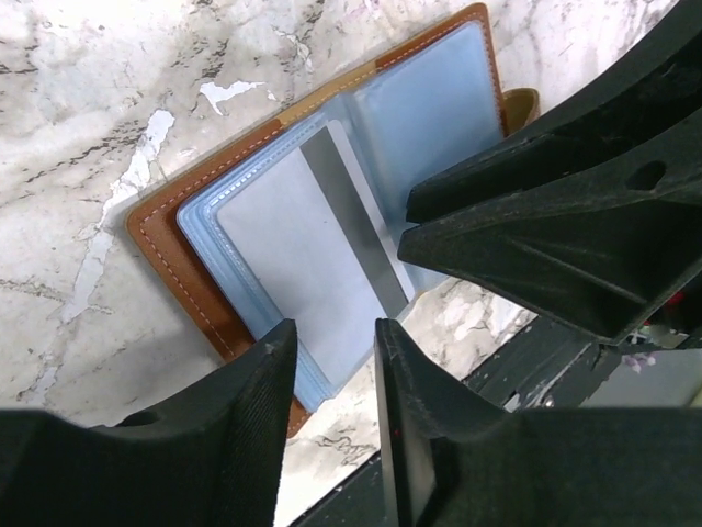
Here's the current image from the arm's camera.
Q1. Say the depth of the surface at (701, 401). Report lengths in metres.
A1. Close to 0.682 metres.

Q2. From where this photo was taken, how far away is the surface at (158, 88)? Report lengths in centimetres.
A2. The depth is 13.0 centimetres.

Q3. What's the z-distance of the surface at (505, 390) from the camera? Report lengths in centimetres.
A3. I'd say 30.6 centimetres.

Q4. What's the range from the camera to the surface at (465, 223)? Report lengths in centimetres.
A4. Estimated at 15.3 centimetres.

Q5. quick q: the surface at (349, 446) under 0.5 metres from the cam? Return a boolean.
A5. True

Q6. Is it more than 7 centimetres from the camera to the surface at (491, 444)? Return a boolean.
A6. False

